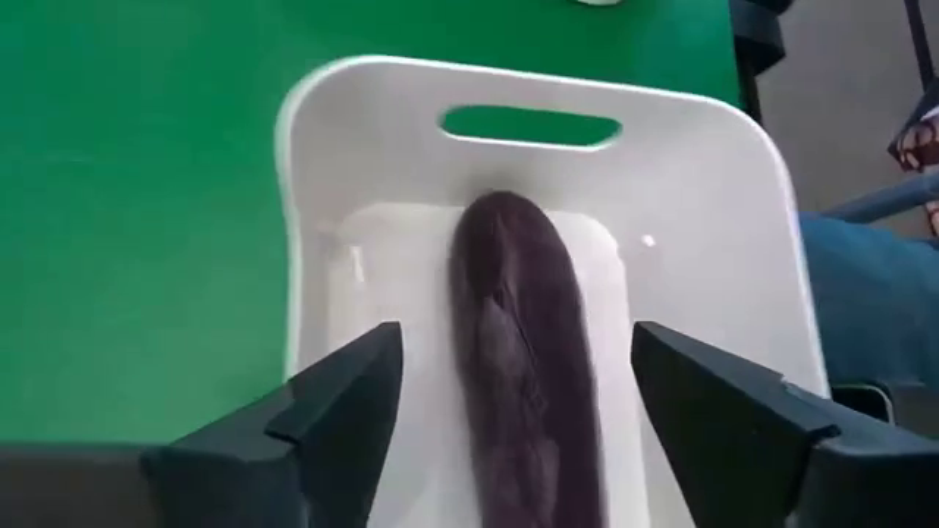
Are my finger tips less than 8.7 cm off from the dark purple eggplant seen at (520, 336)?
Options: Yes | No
Yes
